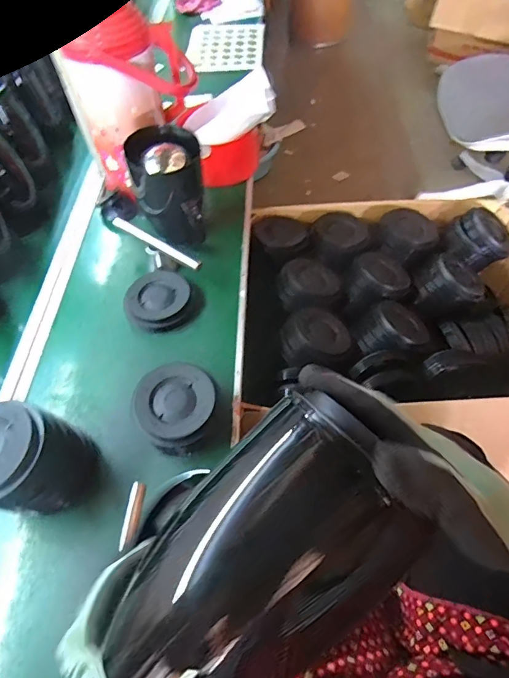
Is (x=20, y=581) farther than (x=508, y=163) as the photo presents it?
No

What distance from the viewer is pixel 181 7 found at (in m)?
1.588

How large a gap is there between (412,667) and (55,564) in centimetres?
43.4

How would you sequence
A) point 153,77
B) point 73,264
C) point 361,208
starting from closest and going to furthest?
point 153,77 < point 73,264 < point 361,208

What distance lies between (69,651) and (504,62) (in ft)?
6.730

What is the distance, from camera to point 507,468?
653mm

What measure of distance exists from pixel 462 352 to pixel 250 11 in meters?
1.458

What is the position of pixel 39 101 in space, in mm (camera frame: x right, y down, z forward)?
(-512, -565, 1044)

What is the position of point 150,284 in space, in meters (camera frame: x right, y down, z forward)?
(-0.188, -0.099, 0.792)

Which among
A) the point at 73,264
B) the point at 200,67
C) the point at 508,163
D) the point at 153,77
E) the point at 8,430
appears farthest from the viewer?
the point at 508,163

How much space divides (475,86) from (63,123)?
4.893ft

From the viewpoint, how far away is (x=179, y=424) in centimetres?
59.7

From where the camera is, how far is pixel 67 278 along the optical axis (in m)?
0.859

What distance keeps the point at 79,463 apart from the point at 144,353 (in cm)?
20.3

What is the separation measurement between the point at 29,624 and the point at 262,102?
3.019 feet

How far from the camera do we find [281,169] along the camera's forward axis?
2.297 metres

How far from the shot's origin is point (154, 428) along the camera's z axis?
0.582 meters

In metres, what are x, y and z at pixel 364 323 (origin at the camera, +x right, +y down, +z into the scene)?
(0.204, -0.028, 0.813)

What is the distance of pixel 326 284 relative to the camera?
0.876 m

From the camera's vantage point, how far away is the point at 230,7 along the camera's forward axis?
158.3 cm

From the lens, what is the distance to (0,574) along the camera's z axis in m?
0.550

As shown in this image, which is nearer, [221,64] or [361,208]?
[361,208]

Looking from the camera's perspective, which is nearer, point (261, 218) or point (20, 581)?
point (20, 581)
